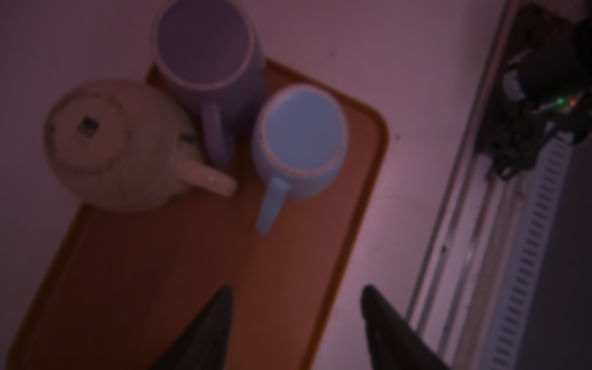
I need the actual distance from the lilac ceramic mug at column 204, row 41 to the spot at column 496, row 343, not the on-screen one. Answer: 0.399 m or so.
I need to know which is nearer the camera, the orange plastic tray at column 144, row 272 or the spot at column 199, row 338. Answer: Closer: the spot at column 199, row 338
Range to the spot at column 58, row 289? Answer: Its depth is about 0.204 m.
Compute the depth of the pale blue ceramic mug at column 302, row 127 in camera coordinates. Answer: It's about 0.132 m away.
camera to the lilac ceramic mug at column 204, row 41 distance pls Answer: It's about 0.150 m away.
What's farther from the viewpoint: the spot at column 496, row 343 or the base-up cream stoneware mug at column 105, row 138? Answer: The spot at column 496, row 343, it's more distant.
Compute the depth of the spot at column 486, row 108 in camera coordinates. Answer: Close to 0.255 m.
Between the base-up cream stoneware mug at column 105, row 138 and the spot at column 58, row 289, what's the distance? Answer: They're about 0.181 m apart.
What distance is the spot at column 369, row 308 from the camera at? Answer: 0.087 m from the camera.
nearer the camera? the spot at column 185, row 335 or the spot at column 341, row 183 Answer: Should be the spot at column 185, row 335.
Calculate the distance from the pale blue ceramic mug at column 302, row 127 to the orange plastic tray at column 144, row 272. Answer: 0.214 m or so.
